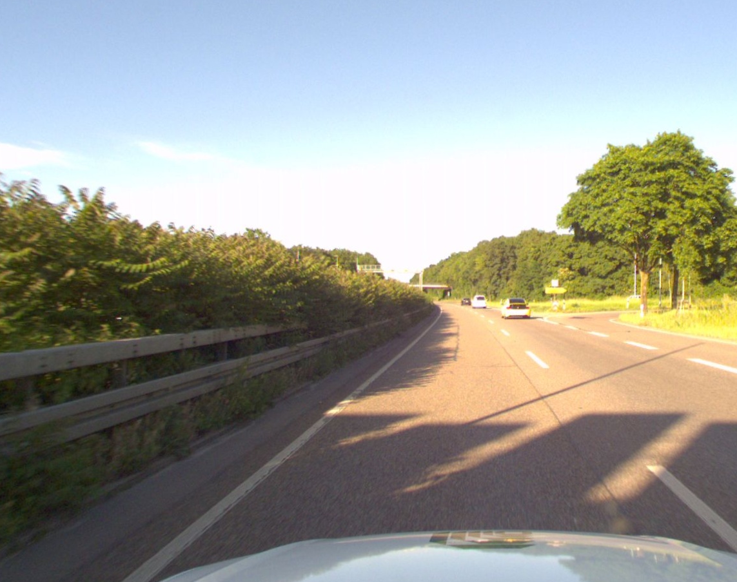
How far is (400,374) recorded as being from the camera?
1298 cm

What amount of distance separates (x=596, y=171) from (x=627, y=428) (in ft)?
124

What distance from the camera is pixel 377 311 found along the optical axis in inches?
840

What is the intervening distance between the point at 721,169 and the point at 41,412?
150 feet

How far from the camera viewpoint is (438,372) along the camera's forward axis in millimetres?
12903

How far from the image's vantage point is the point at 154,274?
7.57m

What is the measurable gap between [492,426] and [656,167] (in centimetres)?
3685

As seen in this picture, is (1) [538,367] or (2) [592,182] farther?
(2) [592,182]

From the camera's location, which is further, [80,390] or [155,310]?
[155,310]

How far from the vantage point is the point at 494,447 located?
642cm

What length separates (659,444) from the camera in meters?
6.13

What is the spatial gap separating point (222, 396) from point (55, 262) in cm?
253

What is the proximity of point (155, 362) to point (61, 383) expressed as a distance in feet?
4.44

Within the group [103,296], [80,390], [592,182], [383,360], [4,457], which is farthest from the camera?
[592,182]

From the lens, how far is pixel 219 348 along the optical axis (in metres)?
9.42

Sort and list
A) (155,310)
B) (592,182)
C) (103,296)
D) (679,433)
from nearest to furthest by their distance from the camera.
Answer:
(679,433)
(103,296)
(155,310)
(592,182)

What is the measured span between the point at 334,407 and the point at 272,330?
238 cm

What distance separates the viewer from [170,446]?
6.56 meters

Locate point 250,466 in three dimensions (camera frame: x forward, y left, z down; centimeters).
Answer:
(613, 104, 163)

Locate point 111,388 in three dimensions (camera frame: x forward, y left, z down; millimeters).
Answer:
(6714, 2455, 963)

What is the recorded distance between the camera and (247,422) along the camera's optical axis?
27.7ft

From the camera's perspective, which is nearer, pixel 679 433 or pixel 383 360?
pixel 679 433

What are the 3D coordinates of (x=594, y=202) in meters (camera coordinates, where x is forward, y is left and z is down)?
(40.62, -15.57, -5.97)
